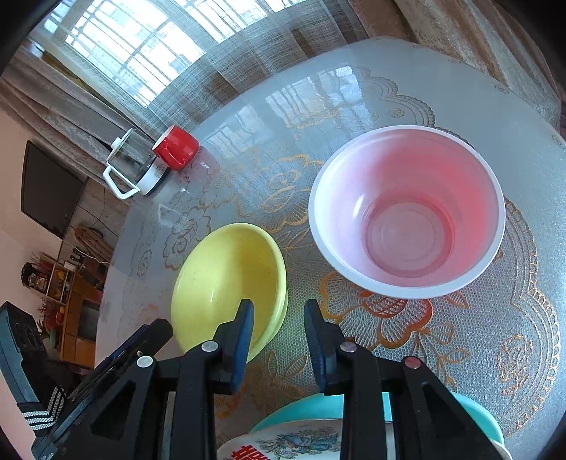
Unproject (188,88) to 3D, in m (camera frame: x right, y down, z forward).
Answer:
(-0.367, -0.642, 0.652)

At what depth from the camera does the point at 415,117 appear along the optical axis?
175mm

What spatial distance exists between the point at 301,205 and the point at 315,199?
0.079m

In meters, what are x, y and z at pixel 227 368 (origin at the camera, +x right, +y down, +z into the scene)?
(-0.019, 0.046, 0.071)

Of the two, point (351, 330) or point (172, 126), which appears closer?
point (351, 330)

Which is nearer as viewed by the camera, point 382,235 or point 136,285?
point 382,235

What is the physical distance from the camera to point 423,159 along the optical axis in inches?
4.48

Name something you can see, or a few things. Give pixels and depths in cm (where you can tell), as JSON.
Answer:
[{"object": "printed plate", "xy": [294, 442]}, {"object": "red bowl", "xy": [407, 212], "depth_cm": 14.3}, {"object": "yellow bowl", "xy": [230, 283], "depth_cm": 20.1}, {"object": "teal bowl", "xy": [474, 414]}]

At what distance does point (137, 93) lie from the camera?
2.034 ft

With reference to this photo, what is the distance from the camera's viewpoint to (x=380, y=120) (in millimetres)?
201

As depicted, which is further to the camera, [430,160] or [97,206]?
[97,206]

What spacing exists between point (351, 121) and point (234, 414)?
333mm

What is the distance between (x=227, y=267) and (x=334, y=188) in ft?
0.401

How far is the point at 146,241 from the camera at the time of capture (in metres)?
0.383

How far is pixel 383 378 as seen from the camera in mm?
63

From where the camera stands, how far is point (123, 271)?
401 millimetres

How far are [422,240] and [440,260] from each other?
0.81 inches

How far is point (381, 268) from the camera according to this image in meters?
0.141
